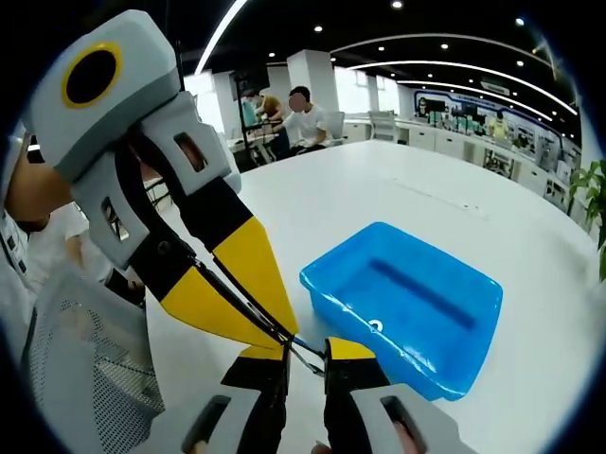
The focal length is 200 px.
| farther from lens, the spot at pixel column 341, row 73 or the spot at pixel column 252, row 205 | spot at pixel column 341, row 73 |
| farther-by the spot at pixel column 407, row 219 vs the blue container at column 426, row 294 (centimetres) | 13 |
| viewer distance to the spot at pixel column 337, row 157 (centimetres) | 70 |
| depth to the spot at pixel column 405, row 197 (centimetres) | 38 |
